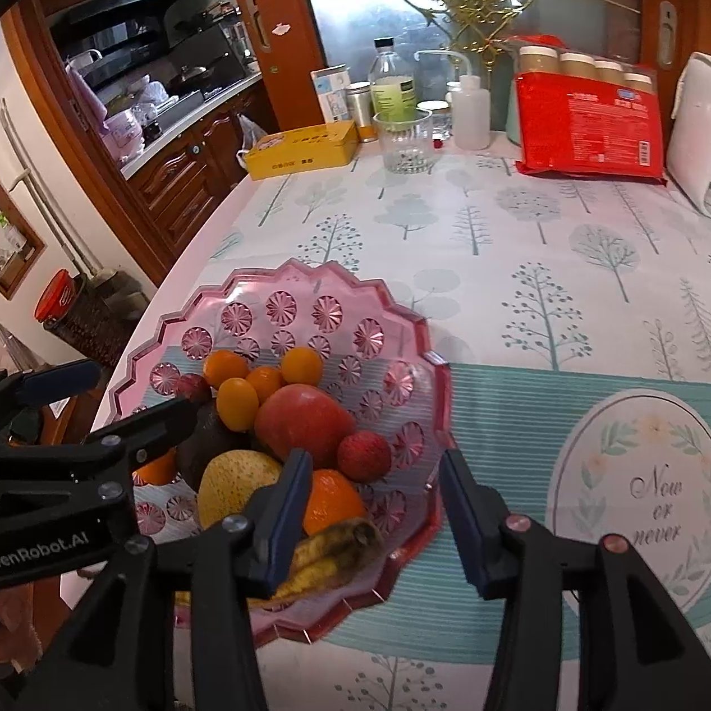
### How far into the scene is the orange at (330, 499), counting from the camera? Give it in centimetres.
Roughly 17.1cm.

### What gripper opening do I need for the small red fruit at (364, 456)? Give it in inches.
It's about 1.3in across.

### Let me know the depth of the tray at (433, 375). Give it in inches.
Roughly 7.6in.

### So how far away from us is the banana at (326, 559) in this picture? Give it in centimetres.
Roughly 12.9cm.

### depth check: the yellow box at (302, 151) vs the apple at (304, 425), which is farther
Looks like the yellow box.

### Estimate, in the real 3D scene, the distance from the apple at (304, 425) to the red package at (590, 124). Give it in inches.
About 20.5in, straight-line.

